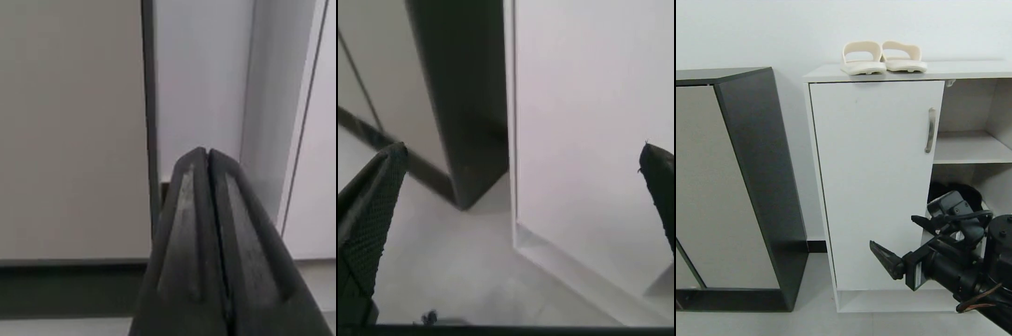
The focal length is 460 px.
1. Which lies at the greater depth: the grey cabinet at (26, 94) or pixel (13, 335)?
pixel (13, 335)
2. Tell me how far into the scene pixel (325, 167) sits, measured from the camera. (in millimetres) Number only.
525
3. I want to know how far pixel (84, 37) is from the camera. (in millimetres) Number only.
447
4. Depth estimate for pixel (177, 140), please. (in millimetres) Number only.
800
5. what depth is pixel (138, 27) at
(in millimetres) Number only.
441
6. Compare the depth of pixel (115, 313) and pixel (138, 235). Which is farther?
pixel (115, 313)
